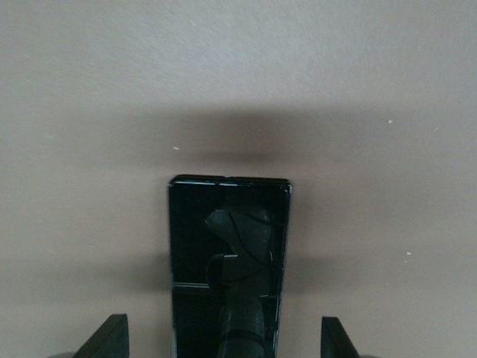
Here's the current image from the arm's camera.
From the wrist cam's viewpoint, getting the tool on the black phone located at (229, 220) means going up.
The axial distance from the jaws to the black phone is 33 millimeters.
